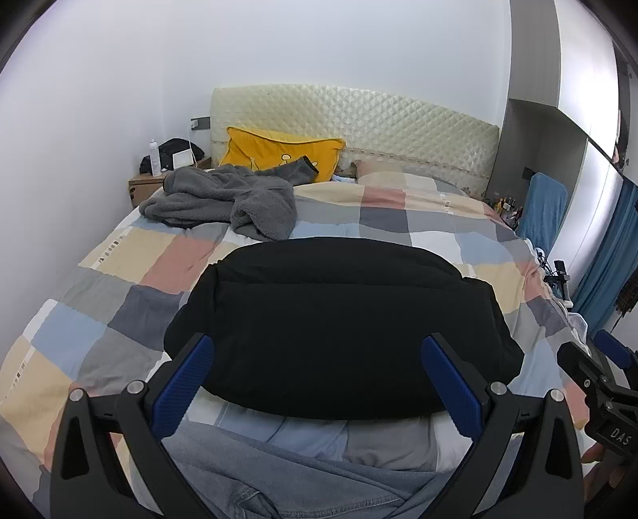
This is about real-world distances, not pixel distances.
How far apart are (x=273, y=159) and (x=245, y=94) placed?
1.498ft

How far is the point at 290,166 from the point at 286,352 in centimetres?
97.9

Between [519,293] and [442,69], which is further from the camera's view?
[442,69]

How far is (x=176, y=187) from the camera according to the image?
820mm

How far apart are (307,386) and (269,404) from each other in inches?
2.17

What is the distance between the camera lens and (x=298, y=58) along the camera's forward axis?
104.8 centimetres

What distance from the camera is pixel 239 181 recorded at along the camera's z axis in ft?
2.981

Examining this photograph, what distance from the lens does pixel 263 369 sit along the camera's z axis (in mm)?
261

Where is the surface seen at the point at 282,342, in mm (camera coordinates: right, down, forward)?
(-42, 97, 279)

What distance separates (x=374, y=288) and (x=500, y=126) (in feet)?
5.106

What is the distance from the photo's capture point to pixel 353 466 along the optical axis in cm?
25.1

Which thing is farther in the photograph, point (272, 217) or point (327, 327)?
point (272, 217)

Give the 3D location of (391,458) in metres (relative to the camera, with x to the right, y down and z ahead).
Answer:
(0.107, 0.287, 0.261)

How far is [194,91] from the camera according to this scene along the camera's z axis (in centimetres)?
116.9

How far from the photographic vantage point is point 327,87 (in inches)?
42.74

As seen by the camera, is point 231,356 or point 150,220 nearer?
point 231,356

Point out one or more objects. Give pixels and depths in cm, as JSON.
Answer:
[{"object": "folded black garment", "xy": [340, 332], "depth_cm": 29.0}, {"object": "crumpled grey fleece garment", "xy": [226, 201], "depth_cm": 78.8}, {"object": "checked bed cover", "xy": [118, 288], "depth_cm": 47.6}, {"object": "wooden nightstand", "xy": [145, 187], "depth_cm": 112.1}, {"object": "quilted headboard", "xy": [360, 123], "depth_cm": 117.9}, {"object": "yellow pillow", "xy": [279, 153], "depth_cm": 116.5}]

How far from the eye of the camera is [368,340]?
289mm
